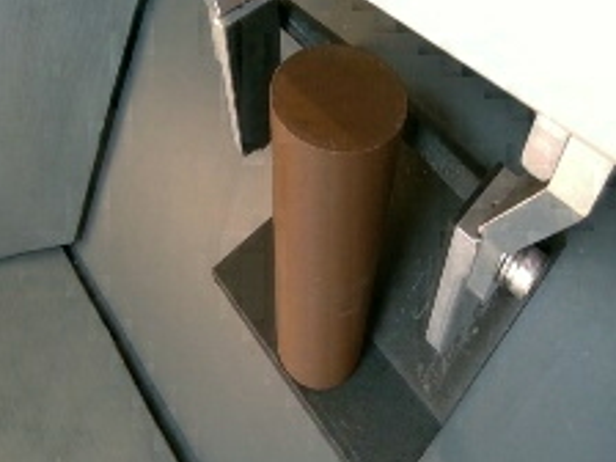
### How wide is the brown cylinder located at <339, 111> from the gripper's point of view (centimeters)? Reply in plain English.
Somewhere near 3.6 centimetres.

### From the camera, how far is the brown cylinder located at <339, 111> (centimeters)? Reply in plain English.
About 12.0 centimetres from the camera.

